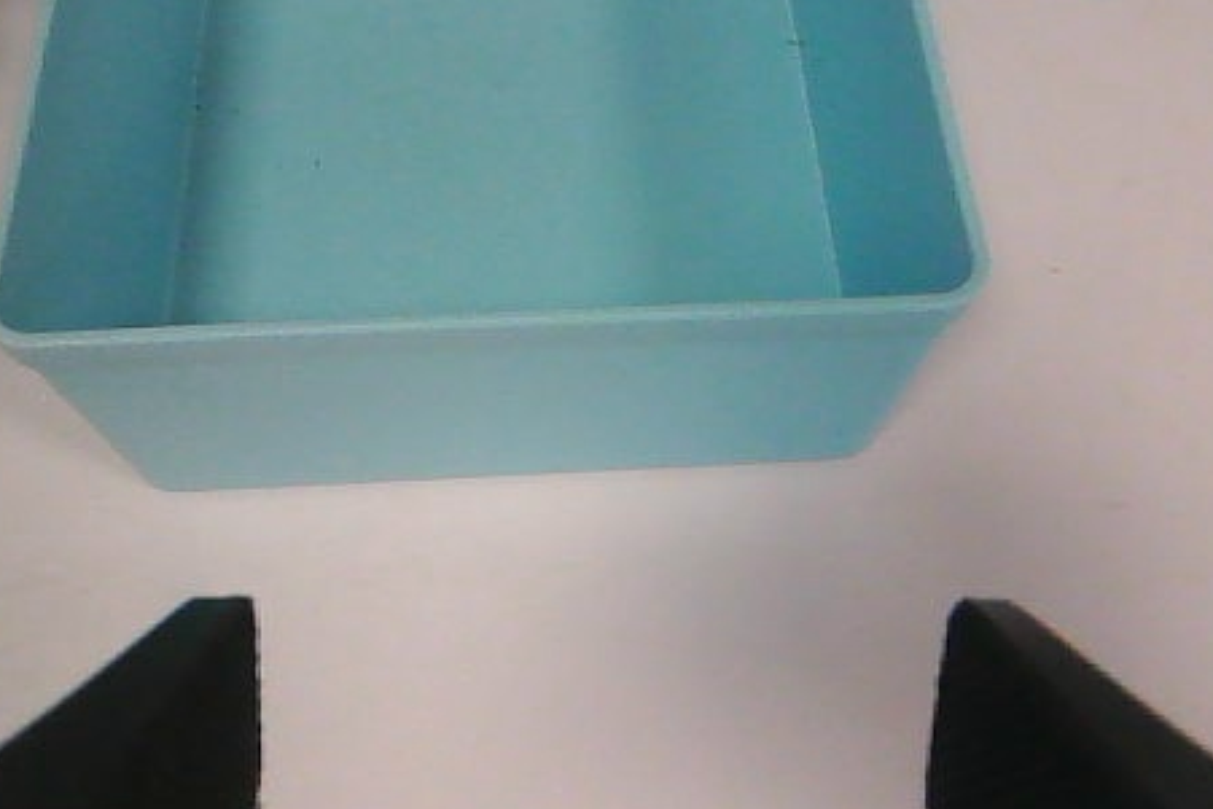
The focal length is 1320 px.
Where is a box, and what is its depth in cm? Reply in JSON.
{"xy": [488, 124], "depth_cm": 46.2}
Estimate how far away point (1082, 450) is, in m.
0.409
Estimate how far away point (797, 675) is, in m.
0.375
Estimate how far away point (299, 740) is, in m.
0.367
